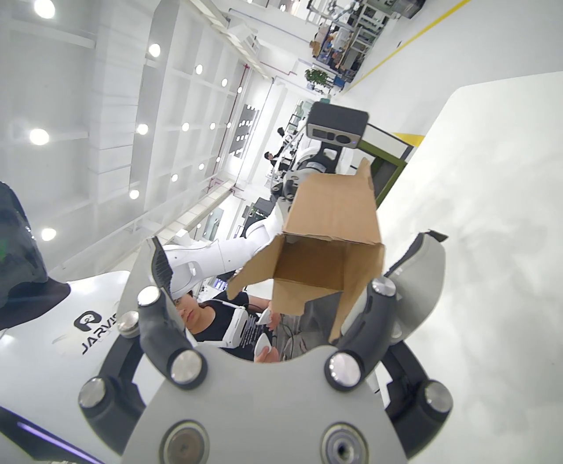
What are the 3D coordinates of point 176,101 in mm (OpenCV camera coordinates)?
(-2309, -2865, 4804)

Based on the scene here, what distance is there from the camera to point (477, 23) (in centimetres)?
131.2

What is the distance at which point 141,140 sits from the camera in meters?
4.542

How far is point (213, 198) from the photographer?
21.937 feet

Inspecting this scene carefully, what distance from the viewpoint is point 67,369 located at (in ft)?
0.802

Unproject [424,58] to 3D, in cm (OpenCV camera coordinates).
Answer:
(151.1, -166.1, 192.5)

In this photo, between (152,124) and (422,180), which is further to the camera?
(152,124)

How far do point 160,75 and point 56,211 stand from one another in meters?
3.280

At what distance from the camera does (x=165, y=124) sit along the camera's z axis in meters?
4.776

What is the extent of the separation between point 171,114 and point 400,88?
4.767 meters

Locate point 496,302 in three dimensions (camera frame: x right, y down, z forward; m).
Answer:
(0.298, 0.105, 0.252)

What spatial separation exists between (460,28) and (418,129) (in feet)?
3.153

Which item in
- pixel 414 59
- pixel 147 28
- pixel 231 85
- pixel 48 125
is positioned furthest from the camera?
pixel 231 85

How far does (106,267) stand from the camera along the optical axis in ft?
15.196

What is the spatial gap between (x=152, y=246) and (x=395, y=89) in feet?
10.127

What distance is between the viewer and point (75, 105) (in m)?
3.357

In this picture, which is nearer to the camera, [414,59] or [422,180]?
[422,180]

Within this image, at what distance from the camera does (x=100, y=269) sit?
4.495 metres

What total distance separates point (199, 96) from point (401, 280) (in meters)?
6.601

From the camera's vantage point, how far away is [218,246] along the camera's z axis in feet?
1.894

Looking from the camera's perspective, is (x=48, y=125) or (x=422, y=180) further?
(x=48, y=125)

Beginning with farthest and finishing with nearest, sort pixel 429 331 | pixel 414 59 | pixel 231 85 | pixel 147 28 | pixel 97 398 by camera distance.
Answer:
1. pixel 231 85
2. pixel 147 28
3. pixel 414 59
4. pixel 429 331
5. pixel 97 398

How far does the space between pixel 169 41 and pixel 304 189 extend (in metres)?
5.566
